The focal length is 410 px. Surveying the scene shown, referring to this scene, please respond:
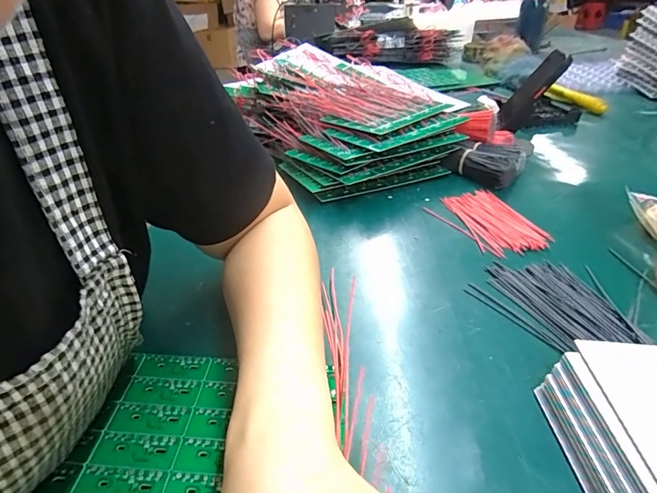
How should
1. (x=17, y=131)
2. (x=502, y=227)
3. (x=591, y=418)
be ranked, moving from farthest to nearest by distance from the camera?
(x=502, y=227)
(x=591, y=418)
(x=17, y=131)

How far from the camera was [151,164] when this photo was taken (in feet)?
0.752

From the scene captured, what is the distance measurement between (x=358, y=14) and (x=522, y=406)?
252.4 centimetres

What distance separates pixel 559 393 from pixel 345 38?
1.135 meters

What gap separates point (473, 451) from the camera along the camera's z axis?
0.803 feet

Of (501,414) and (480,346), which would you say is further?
(480,346)

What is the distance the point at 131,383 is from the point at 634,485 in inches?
11.17

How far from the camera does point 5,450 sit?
0.532 ft

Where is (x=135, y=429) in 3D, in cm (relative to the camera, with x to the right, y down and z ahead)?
(-11.6, 11.0, 24.4)

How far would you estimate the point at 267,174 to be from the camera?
30.1 cm

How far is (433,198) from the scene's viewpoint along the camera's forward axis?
0.510 m

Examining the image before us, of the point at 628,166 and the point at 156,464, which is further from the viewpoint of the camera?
the point at 628,166

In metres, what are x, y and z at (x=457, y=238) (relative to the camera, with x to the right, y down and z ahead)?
(0.134, -0.008, 0.440)

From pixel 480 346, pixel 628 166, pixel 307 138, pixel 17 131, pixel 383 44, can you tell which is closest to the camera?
pixel 17 131

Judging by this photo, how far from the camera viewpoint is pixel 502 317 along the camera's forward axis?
340 mm

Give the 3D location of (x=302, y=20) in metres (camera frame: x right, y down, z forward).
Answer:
(-0.094, -0.799, 1.464)

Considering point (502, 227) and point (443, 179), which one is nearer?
point (502, 227)

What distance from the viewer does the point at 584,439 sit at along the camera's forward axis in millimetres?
233

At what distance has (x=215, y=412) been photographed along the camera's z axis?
0.254 metres

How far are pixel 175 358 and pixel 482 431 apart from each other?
20.7 centimetres

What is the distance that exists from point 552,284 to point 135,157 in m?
0.343

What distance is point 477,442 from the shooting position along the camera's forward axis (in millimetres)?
249

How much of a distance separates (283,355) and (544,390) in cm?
17.3
